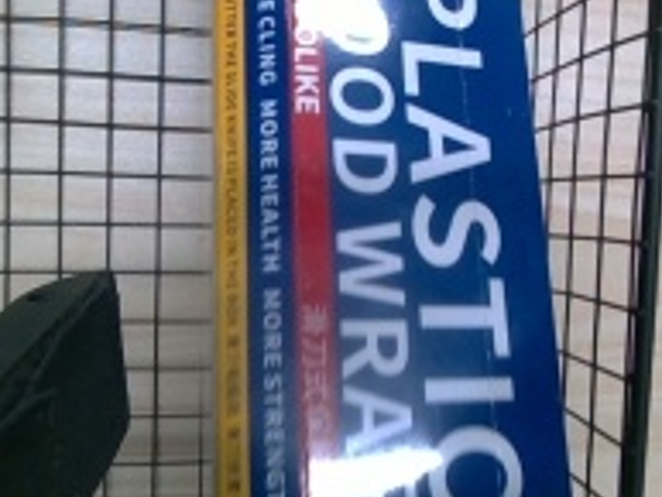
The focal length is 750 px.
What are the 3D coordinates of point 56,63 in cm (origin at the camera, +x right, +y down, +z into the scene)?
(-7.0, -4.7, 19.1)

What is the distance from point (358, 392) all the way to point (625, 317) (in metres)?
0.15

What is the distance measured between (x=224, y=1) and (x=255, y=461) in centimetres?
6.7

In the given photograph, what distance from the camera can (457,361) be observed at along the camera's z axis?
0.10 meters

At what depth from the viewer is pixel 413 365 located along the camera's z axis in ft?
0.33

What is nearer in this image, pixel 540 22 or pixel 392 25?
pixel 392 25

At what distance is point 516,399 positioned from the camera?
0.10 meters

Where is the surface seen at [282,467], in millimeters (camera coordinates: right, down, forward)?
(-6, 28, 93)

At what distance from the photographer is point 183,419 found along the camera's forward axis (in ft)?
0.66

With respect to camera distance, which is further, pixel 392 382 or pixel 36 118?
pixel 36 118

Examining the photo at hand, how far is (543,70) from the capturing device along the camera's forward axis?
0.21m

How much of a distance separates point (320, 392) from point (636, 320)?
73 millimetres

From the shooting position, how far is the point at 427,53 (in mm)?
113

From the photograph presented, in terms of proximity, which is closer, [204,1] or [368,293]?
[368,293]

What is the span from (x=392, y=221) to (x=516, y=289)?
2.1 cm

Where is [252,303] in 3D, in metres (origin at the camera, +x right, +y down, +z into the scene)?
(-0.010, 0.007, 0.099)

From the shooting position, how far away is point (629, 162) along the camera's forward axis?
217 mm

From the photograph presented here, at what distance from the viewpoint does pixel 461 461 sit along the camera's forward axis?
9.8 centimetres

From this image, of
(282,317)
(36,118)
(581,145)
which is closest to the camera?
(282,317)

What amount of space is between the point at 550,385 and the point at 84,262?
0.439ft

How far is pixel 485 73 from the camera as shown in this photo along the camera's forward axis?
0.375 ft

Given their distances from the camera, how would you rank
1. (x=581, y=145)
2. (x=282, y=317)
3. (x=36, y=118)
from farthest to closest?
1. (x=581, y=145)
2. (x=36, y=118)
3. (x=282, y=317)

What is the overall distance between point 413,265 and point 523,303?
0.02m
